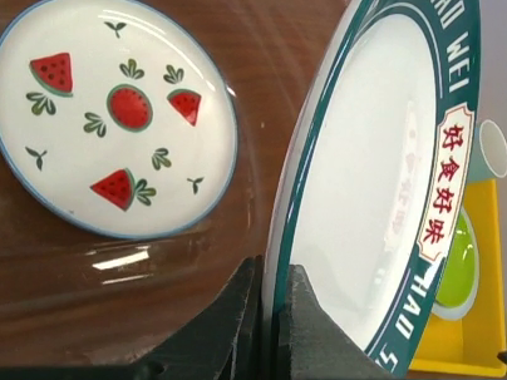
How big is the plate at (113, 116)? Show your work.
Real size ≈ 20.0 cm
Opposite edges: (15, 19), (208, 211)
Size in pixels = √((208 − 15)² + (211 − 19)²) = 272 px
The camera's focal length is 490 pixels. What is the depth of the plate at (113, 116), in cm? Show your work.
Depth = focal length × real size ÷ size in pixels = 490 × 20.0 ÷ 272 = 36.0 cm
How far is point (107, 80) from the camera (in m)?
0.389
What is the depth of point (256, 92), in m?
0.532
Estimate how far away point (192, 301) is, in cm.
43.1
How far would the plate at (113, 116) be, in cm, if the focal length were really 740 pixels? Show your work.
Depth = focal length × real size ÷ size in pixels = 740 × 20.0 ÷ 272 = 54.4 cm
